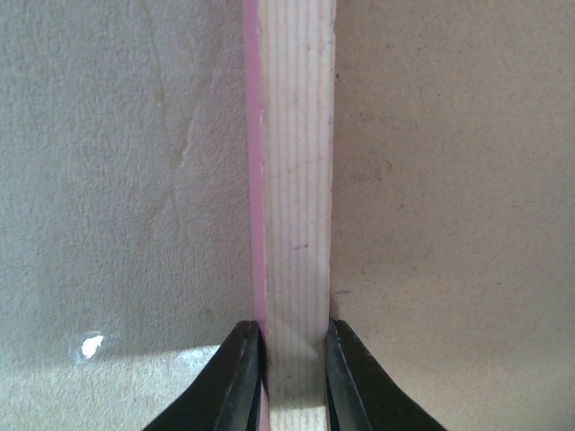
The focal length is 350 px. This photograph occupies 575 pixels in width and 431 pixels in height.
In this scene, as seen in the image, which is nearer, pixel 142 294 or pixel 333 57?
pixel 333 57

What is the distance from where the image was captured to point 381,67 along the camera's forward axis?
0.08 m

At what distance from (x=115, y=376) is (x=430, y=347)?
0.09 m

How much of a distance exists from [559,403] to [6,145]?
0.639ft

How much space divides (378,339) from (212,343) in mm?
49

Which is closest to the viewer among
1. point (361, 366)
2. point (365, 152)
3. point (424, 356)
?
point (361, 366)

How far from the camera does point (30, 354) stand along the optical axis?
86 mm

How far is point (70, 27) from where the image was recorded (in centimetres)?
7.2

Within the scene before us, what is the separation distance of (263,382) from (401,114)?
74 millimetres

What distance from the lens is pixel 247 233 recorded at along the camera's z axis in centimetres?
9.2

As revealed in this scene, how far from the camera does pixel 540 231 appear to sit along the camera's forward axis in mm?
108

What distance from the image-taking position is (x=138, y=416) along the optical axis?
9.8 centimetres

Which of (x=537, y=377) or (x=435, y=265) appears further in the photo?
(x=537, y=377)

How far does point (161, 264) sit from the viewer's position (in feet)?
0.29

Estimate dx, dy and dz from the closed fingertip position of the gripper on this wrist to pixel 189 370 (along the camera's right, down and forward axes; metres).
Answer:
(-0.029, 0.010, 0.003)

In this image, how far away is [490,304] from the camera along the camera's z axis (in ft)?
0.36

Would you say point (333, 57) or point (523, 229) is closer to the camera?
point (333, 57)

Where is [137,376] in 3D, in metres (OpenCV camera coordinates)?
(-0.041, 0.044, 0.095)

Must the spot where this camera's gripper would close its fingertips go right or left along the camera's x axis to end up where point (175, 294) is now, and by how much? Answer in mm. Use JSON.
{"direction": "left", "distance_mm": 31}

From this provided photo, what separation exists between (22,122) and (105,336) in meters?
0.05

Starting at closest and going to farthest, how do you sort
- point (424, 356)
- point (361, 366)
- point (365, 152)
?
1. point (361, 366)
2. point (365, 152)
3. point (424, 356)

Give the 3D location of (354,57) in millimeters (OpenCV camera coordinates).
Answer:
(15, -37, 81)

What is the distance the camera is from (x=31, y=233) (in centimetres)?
7.9

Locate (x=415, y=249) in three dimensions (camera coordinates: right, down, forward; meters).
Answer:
(0.035, 0.009, 0.097)

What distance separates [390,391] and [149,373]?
0.07m

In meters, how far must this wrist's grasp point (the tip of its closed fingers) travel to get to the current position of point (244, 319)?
0.01

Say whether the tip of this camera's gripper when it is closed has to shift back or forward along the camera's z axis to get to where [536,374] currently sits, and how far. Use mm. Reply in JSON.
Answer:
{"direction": "forward", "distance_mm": 30}
